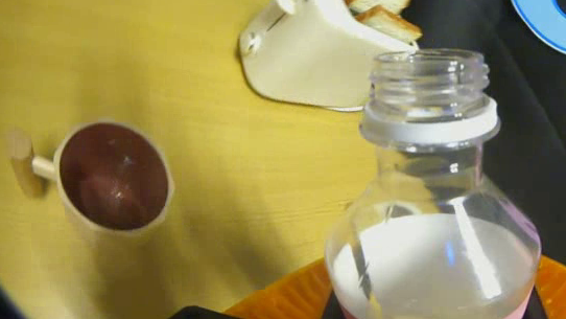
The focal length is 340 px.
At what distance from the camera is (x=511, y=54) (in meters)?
0.497

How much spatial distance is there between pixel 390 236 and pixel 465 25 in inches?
26.07

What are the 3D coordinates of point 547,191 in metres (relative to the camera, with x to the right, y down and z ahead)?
(0.456, 0.085, 0.474)

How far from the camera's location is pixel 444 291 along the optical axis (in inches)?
2.92

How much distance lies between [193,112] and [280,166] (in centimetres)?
12.7

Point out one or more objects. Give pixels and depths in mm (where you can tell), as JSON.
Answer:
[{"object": "bottle", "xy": [432, 244], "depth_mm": 78}, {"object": "cup", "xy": [114, 178]}, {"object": "pale yellow wooden table", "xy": [182, 36], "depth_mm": 443}, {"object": "cream toaster", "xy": [312, 50], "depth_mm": 380}]

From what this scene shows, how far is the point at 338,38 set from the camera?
360 mm

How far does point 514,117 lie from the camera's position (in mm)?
509

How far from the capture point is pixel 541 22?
44.1 centimetres

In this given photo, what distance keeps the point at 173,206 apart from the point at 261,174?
12.0 cm

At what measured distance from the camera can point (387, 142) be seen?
7.8cm

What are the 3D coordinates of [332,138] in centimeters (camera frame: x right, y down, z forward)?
(7.4, -3.5, 50.4)

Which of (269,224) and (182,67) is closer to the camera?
(269,224)

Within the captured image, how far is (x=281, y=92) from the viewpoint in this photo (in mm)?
454

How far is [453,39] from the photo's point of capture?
0.582 meters

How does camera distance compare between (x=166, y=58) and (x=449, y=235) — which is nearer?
(x=449, y=235)

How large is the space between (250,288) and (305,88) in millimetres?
294

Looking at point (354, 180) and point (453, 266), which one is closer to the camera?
point (453, 266)
